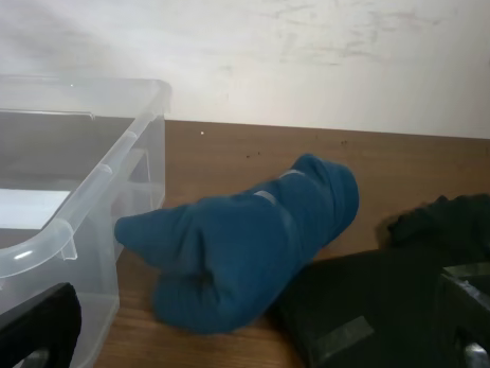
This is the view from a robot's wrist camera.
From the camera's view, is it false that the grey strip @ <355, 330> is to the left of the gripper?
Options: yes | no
yes
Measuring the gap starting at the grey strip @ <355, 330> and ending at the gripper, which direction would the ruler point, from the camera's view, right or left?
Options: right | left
left
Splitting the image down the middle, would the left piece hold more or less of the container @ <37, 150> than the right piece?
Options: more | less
more
